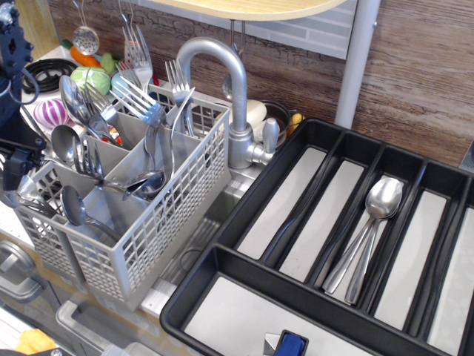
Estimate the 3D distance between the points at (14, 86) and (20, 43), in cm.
5.3
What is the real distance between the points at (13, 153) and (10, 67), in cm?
8.7
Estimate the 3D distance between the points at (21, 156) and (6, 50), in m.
0.103
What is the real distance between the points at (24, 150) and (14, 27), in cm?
11.3
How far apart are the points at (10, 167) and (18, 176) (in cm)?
1.0
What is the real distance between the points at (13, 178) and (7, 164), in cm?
1.8
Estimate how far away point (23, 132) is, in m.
0.370
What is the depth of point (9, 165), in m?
0.374
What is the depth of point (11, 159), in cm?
37.0
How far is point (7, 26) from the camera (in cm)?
29.0
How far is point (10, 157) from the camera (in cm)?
37.3
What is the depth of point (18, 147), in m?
0.373
